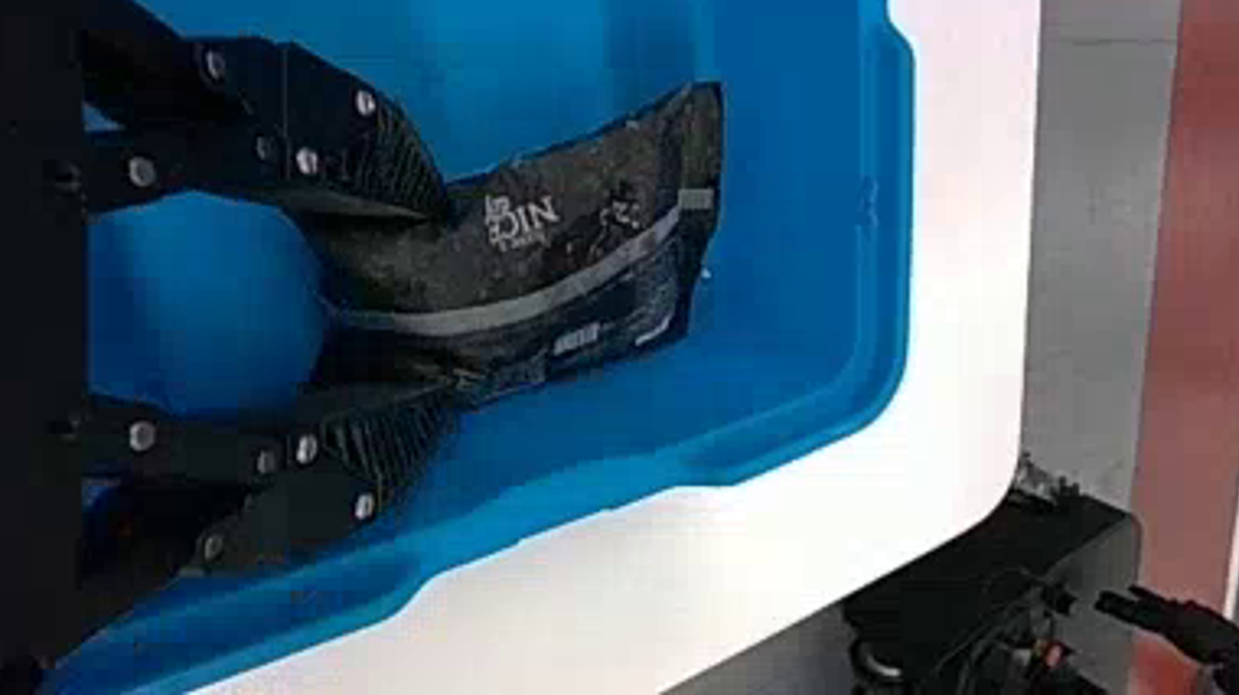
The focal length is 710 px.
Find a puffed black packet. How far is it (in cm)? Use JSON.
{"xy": [513, 295], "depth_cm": 20.6}
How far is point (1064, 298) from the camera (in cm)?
179.6
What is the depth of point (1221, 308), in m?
2.347
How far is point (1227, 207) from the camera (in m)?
2.241
